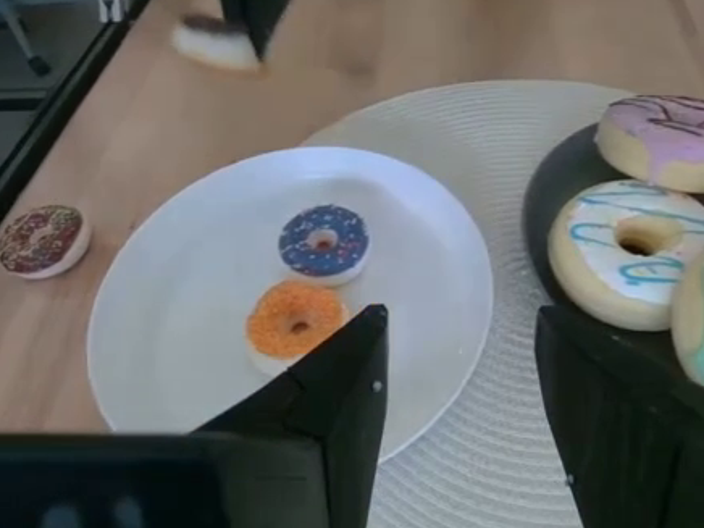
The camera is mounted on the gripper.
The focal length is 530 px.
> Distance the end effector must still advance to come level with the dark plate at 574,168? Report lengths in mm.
192mm
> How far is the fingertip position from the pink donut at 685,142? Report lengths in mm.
196mm
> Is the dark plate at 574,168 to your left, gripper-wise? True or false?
false
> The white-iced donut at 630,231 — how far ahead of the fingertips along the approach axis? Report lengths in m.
0.147m
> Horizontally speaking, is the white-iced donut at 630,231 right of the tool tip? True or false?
true
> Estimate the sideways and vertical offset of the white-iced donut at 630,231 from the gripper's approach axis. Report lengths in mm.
right: 97mm; down: 23mm
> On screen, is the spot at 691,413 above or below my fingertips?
below
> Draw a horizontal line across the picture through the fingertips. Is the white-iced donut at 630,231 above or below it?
above
